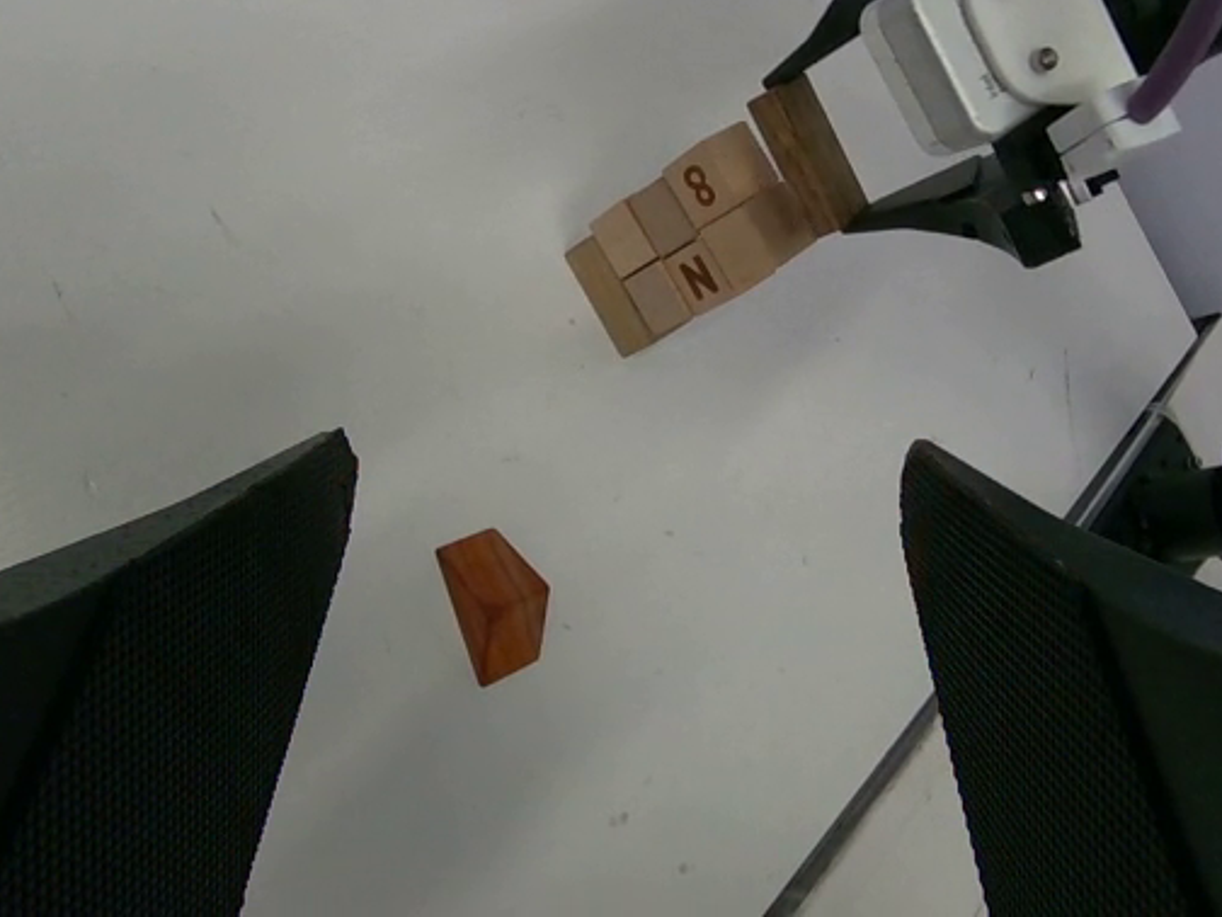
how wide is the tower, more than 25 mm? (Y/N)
Y
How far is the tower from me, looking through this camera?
392 mm
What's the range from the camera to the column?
368 mm
